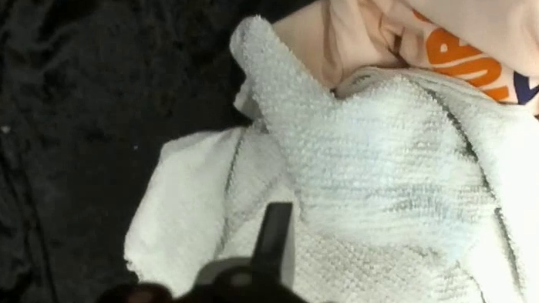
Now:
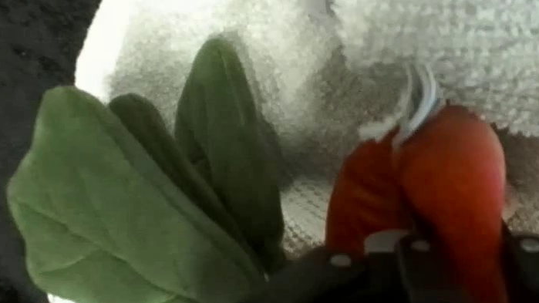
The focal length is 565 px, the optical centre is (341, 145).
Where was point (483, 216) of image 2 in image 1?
moved
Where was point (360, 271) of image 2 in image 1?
on the gripper
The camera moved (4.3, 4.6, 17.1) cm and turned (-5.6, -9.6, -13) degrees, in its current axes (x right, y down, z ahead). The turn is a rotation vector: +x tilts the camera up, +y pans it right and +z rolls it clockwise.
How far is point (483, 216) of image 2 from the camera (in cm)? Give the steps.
Match in image 1: it moved, so can't triangulate
Depth by eye ≈ 12.3 cm
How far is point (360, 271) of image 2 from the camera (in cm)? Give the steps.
Match in image 1: it moves with the camera, so can't triangulate
Depth by eye ≈ 12.1 cm
